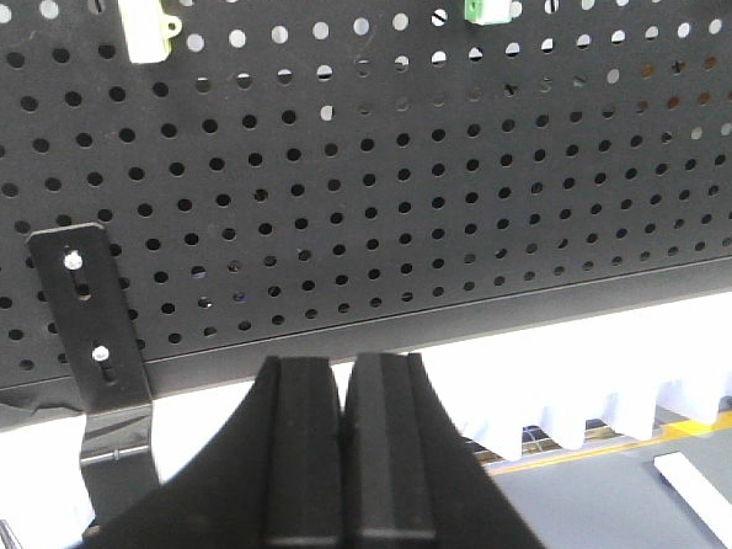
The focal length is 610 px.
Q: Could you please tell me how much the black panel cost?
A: I'm afraid I can't tell its price from the photo.
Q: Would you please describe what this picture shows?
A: A dark gripper reaches over a white surface towards a black perforated panel, with a row of white objects and a strip of yellow at the lower right.
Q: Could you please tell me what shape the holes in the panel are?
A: They are round.
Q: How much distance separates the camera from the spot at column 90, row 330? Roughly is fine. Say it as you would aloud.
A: Twenty-seven centimetres
